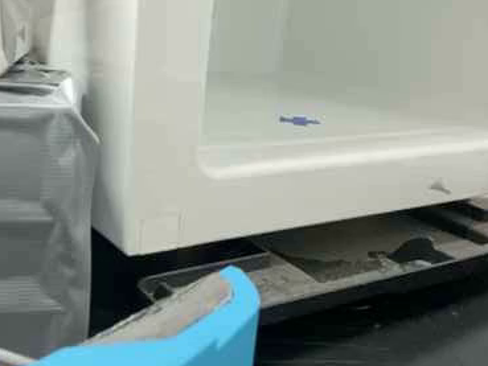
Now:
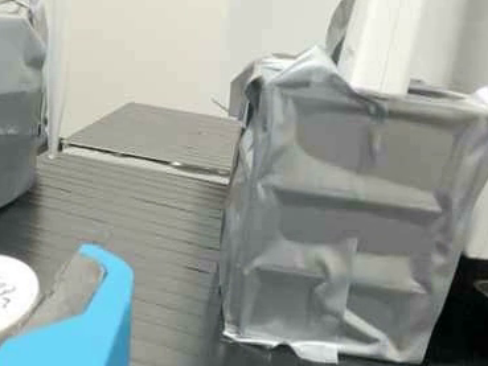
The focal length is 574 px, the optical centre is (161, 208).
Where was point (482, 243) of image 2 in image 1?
[137, 239]
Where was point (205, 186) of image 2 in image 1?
out of view
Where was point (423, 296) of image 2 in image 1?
[65, 313]
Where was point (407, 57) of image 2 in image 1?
out of view
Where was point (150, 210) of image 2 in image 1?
out of view
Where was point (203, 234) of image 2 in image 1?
out of view
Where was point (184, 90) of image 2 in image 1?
out of view
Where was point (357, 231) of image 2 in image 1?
out of view
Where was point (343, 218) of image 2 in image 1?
out of view
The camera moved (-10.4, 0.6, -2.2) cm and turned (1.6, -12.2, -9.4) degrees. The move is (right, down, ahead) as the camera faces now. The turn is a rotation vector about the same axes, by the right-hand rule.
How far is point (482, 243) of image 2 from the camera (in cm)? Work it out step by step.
In image 1: (137, 239)
Lens distortion: too large to triangulate
Depth: about 25.9 cm
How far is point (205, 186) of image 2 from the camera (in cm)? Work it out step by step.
In image 1: out of view, so can't triangulate
Depth: about 45.0 cm
